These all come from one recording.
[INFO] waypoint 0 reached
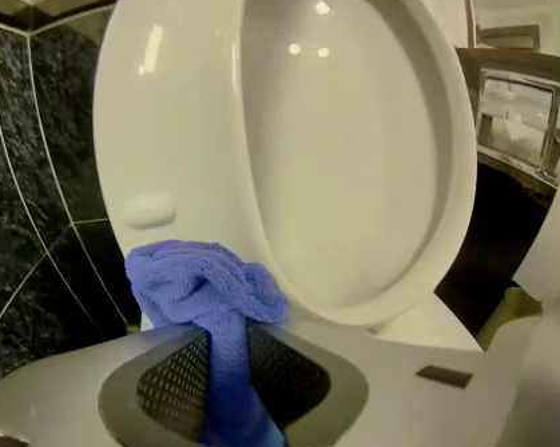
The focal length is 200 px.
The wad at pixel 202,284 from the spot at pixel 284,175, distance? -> 9.8 centimeters
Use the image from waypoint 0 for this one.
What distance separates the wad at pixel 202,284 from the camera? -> 8.8 centimeters
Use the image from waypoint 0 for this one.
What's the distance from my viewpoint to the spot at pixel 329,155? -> 16.2 centimeters
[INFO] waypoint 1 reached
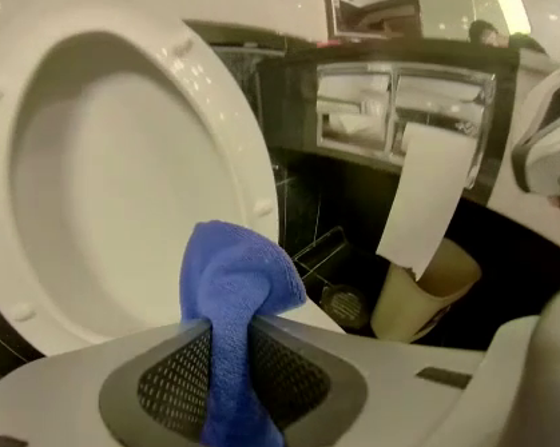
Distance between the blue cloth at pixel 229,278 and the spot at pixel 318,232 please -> 96.0 centimeters
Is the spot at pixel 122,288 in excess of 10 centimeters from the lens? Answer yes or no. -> yes
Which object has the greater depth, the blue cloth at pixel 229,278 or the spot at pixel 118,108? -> the spot at pixel 118,108
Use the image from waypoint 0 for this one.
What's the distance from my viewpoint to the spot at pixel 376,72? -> 17.1 centimeters
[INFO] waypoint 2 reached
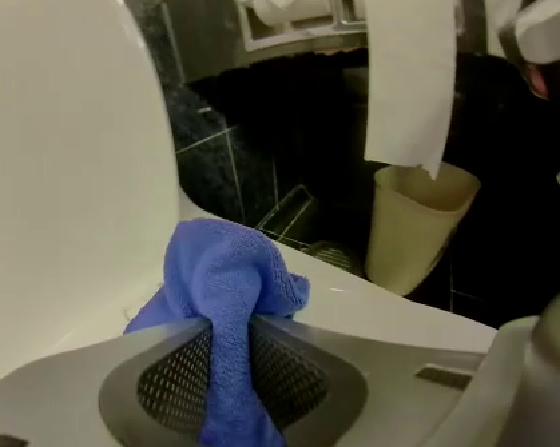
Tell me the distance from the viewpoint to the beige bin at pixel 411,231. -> 41.6 centimeters
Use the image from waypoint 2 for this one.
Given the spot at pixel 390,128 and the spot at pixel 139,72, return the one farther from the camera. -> the spot at pixel 390,128
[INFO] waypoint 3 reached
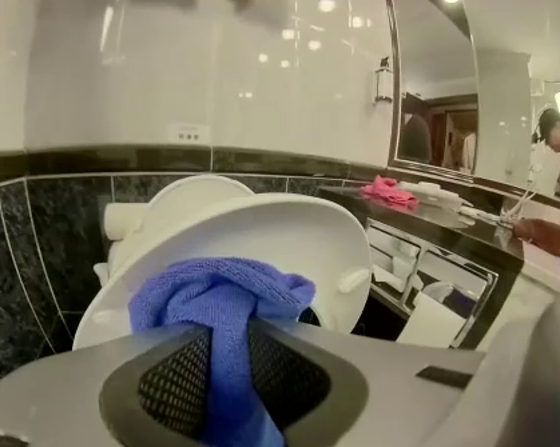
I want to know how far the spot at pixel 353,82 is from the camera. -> 60.2 centimeters
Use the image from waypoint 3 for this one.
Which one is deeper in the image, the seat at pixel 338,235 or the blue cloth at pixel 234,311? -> the seat
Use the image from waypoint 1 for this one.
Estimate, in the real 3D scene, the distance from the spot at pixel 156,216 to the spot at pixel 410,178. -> 37.9 centimeters
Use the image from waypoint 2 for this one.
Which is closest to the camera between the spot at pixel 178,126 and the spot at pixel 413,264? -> the spot at pixel 178,126
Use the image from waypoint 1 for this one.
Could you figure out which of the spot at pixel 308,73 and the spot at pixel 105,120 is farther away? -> the spot at pixel 308,73
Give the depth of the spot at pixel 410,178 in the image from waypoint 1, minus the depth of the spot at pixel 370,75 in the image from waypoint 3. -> -31.1 centimeters
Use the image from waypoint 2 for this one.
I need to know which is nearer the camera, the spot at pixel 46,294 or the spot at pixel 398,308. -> the spot at pixel 46,294
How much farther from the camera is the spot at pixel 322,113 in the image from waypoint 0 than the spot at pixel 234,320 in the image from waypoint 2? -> 5.9 centimeters
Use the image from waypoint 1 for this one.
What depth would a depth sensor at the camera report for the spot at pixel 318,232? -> 103.0 centimeters
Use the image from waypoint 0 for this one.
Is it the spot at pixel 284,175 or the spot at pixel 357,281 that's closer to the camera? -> the spot at pixel 284,175
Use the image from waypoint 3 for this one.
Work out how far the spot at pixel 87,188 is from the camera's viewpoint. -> 32.1 centimeters
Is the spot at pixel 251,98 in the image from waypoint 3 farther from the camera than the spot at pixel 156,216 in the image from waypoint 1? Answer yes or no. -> yes
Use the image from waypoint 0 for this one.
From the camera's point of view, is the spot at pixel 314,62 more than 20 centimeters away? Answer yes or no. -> no
